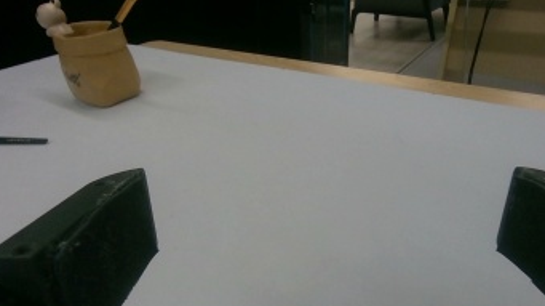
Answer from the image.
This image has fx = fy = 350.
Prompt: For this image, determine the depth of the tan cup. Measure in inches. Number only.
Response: 14.4

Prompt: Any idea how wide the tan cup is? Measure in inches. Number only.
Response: 2.9

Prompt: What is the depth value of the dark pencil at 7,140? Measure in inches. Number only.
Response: 13.1

